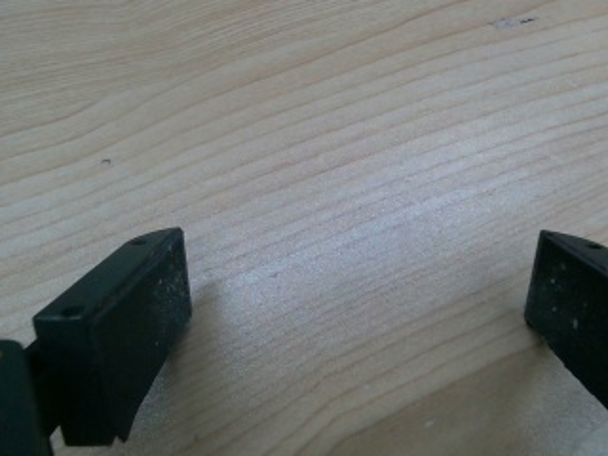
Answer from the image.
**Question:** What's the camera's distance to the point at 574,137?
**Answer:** Depth: 12.6 centimetres.

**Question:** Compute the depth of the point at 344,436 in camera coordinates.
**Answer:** Maybe 9.1 centimetres.

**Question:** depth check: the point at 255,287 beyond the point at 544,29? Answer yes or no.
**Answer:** no

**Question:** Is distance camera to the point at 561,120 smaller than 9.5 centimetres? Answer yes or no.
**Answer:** no

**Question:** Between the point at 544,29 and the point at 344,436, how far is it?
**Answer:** That's roughly 15.6 centimetres.

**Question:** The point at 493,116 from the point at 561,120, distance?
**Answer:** roughly 2.2 centimetres

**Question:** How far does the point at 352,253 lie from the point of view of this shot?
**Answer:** Roughly 11.1 centimetres from the viewpoint.

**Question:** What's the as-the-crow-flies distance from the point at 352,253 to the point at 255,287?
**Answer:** Roughly 2.7 centimetres in a straight line.

